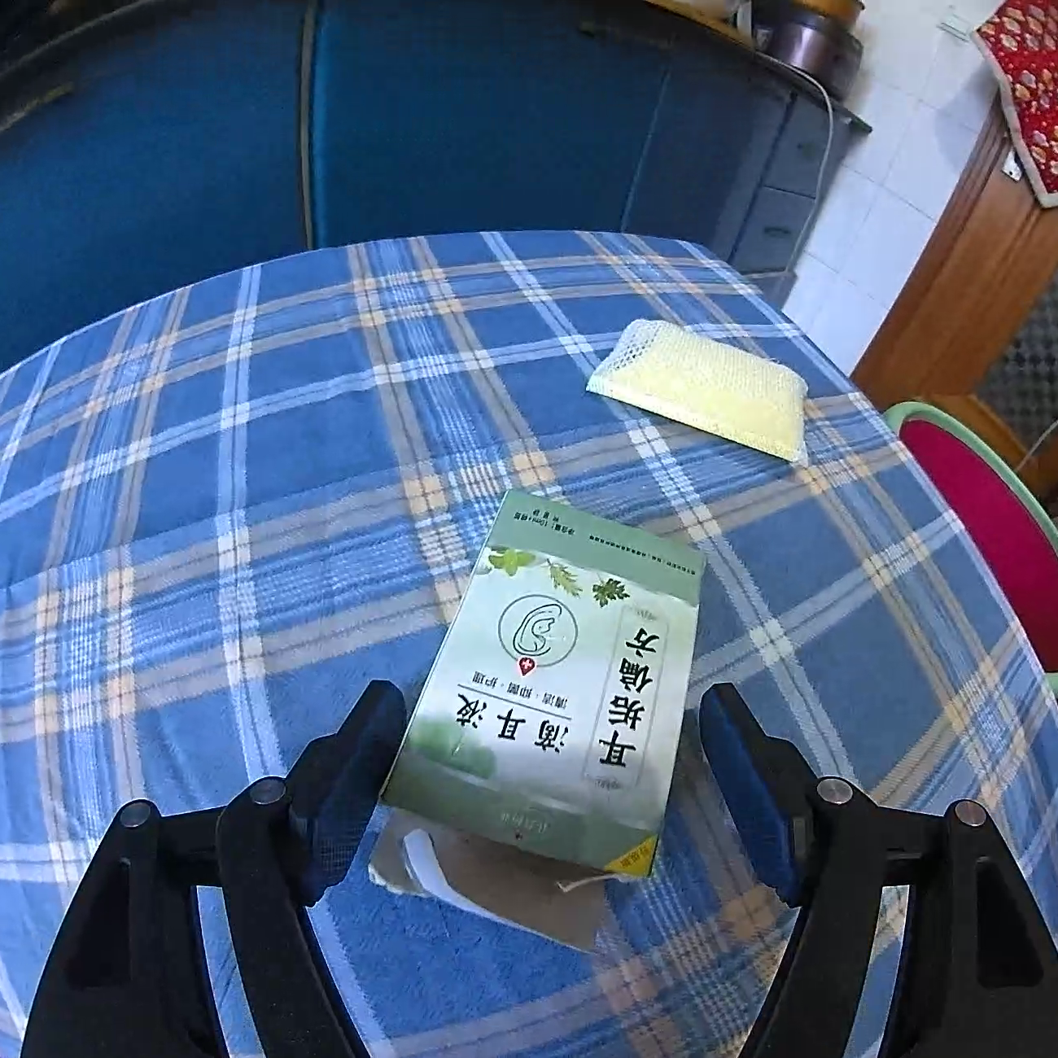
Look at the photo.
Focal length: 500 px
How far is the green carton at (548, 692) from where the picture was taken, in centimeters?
10.4 cm
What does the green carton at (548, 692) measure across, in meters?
0.056 m
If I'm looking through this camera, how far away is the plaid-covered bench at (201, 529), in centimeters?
13.8 cm
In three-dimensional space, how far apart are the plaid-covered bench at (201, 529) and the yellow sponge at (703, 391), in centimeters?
18.9 cm
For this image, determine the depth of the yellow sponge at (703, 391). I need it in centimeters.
18.2 cm
